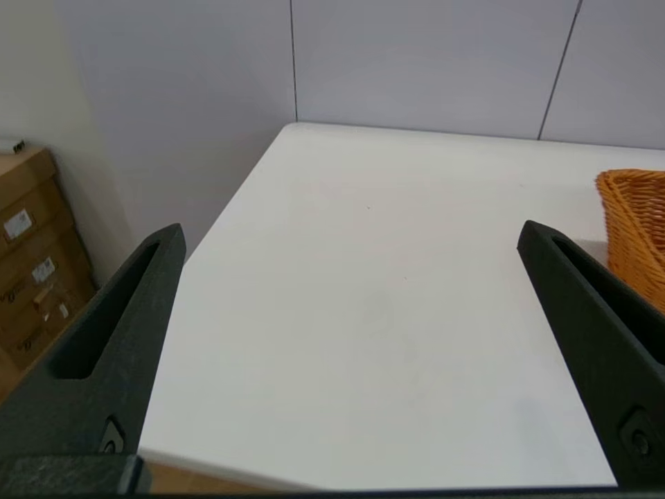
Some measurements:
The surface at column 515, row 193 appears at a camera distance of 60.0 centimetres.
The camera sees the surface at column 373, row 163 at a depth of 66.0 centimetres.
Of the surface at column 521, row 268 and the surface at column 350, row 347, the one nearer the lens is the surface at column 350, row 347.
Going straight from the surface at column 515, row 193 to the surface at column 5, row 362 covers 117.1 centimetres.
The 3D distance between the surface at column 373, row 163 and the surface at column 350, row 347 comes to 34.7 centimetres.
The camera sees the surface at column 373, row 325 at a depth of 40.9 centimetres.
